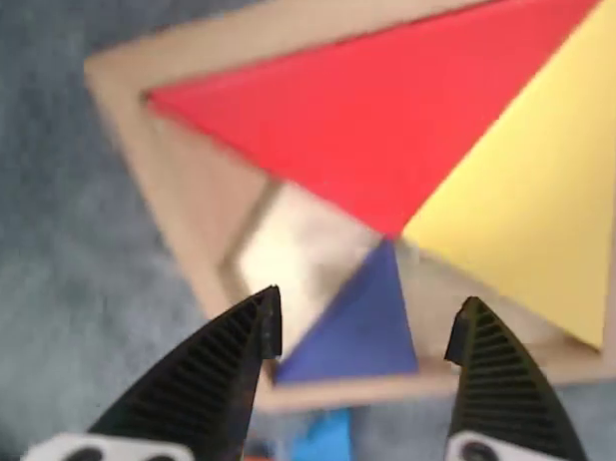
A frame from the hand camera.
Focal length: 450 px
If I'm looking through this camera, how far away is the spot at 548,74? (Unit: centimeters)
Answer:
10.5 cm
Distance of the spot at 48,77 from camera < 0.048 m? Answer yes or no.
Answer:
No
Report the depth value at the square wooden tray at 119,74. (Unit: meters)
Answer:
0.112 m
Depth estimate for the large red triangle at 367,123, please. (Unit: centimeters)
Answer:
11.4 cm
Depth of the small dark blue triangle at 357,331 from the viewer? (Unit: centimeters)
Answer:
14.8 cm
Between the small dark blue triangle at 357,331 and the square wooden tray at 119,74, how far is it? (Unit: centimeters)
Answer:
10.2 cm
